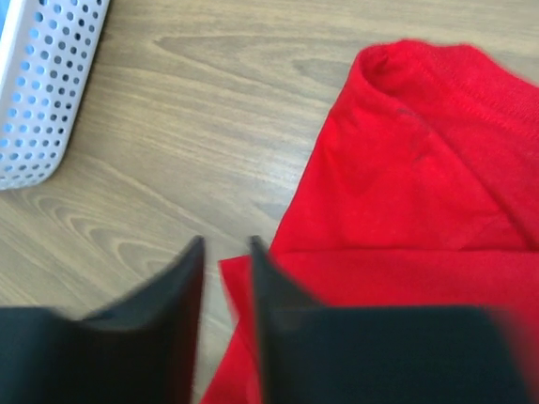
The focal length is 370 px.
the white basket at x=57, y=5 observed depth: 26.6 cm
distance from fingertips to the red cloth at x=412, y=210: 10.6 cm
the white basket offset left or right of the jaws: Left 12.6 cm
